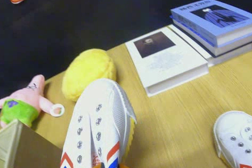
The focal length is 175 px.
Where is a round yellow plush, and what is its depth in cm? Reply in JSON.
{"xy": [88, 72], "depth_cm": 44.1}
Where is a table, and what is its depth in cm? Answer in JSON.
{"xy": [192, 106], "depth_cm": 33.8}
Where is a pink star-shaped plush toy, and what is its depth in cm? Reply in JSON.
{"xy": [26, 103], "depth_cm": 51.3}
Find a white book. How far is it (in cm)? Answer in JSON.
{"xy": [168, 59], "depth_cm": 43.8}
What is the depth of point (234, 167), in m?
0.187
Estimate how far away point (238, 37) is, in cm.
31.3
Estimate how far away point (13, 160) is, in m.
0.207
